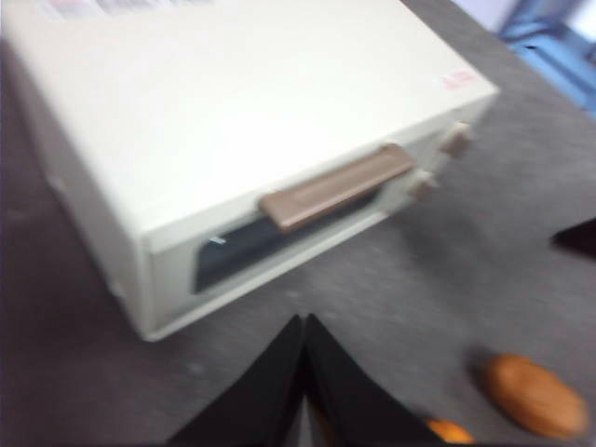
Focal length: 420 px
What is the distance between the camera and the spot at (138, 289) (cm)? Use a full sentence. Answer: From the viewpoint of this photo, the spot at (138, 289) is 28.2 cm away.
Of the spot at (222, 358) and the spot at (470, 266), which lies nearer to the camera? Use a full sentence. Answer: Between the spot at (470, 266) and the spot at (222, 358), the nearer to the camera turns out to be the spot at (222, 358).
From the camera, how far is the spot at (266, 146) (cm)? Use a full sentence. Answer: The image puts the spot at (266, 146) at a depth of 28.1 cm.
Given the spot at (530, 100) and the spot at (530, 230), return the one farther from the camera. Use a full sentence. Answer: Out of the spot at (530, 100) and the spot at (530, 230), the one further from the camera is the spot at (530, 100).
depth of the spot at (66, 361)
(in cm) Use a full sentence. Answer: The image puts the spot at (66, 361) at a depth of 36.3 cm.
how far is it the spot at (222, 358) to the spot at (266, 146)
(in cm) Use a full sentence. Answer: The spot at (222, 358) and the spot at (266, 146) are 22.1 cm apart.
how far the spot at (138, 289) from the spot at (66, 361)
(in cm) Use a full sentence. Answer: The straight-line distance between the spot at (138, 289) and the spot at (66, 361) is 14.4 cm.
